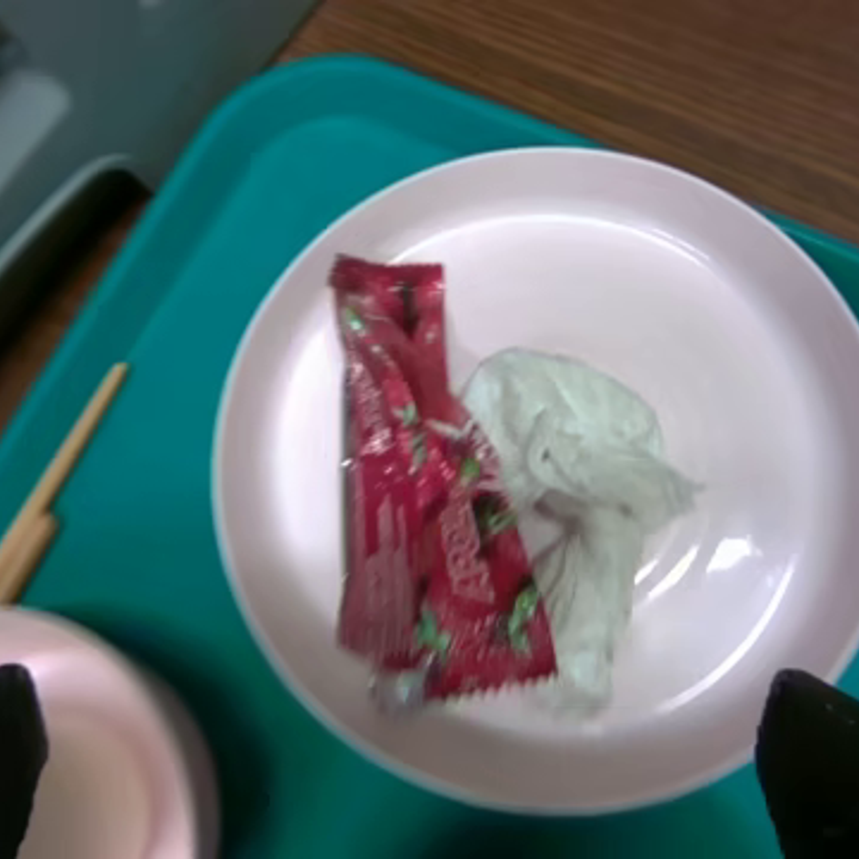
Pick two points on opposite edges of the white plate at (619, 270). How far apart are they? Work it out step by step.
Physical size: about 18.1 cm
Opposite edges: (309, 703), (800, 251)
Apparent size = sqrt((800 - 309)^2 + (703 - 251)^2) = 667 px
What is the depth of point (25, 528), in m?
0.251
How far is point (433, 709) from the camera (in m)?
0.210
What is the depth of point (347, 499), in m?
0.224
